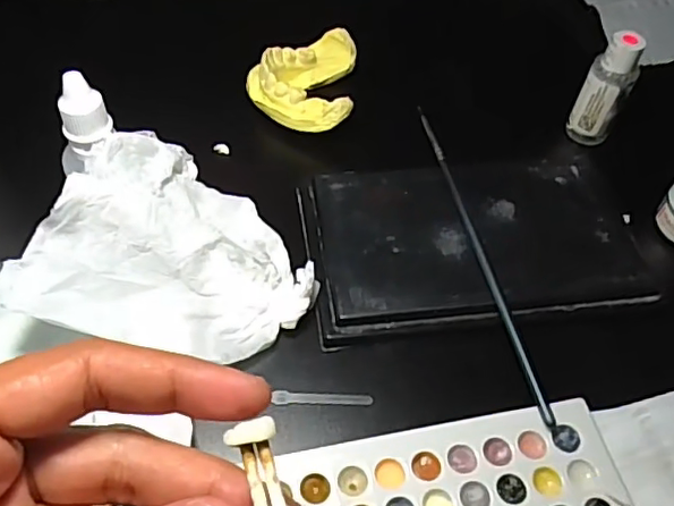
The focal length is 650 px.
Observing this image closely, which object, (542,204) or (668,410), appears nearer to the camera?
(668,410)

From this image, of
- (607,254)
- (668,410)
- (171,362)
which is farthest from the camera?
(607,254)

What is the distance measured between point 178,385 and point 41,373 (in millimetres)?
33

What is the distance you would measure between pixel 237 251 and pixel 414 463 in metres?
0.113

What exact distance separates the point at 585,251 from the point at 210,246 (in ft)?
0.553

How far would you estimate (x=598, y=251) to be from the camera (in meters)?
0.299

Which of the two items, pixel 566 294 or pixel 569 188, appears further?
pixel 569 188

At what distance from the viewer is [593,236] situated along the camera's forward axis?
30.4 cm

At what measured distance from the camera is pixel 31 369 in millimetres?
155

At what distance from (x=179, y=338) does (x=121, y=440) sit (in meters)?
0.094

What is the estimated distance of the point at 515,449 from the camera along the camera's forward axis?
0.244 meters

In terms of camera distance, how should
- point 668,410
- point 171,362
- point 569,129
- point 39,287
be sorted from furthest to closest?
point 569,129 > point 668,410 > point 39,287 > point 171,362

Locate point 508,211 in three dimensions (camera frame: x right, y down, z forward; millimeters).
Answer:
(81, -20, 312)

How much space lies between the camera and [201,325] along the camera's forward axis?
26.8 centimetres

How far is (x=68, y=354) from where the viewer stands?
0.159 m

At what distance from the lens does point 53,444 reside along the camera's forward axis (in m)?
0.164

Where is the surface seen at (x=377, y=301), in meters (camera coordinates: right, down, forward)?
(0.017, 0.020, 0.276)

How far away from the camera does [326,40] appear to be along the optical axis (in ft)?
1.245

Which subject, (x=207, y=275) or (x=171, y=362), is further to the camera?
(x=207, y=275)

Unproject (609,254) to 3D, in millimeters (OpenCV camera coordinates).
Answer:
(123, 1, 298)

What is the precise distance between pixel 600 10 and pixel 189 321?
0.336 meters

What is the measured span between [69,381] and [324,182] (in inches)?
7.29

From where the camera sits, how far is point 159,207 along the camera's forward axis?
0.258 meters
